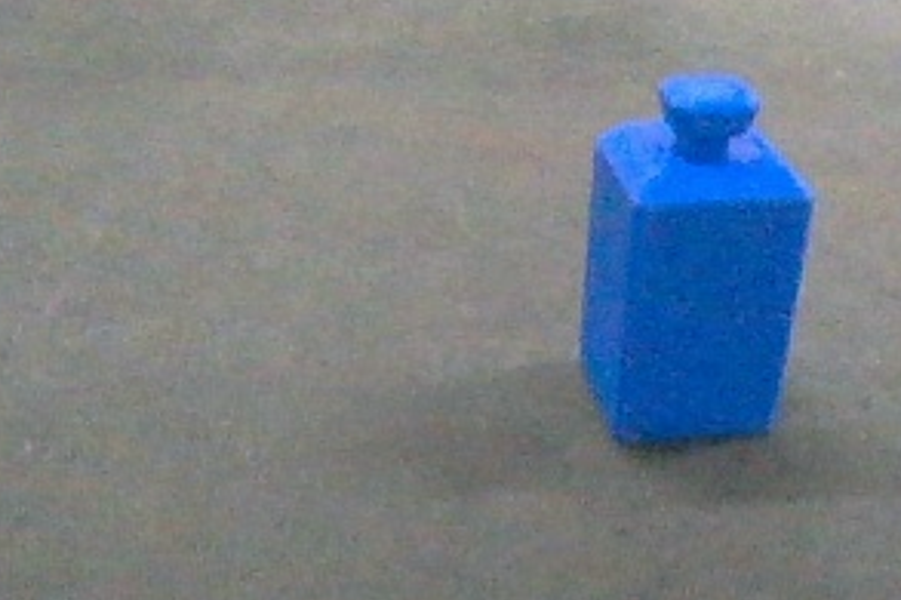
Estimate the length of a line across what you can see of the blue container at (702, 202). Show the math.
Physical span ≈ 9.5 cm
Endpoints: (686, 439), (711, 74)
Apparent span = √((711 − 686)² + (439 − 74)²) = 366 px
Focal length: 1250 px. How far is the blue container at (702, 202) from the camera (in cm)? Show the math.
Depth = focal length × physical span ÷ apparent span = 1250 × 9.5 ÷ 366 = 32.4 cm
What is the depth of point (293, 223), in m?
0.454
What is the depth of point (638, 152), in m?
0.317
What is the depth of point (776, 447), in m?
0.335
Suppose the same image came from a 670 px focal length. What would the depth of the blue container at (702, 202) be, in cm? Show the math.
Depth = focal length × physical span ÷ apparent span = 670 × 9.5 ÷ 366 = 17.4 cm
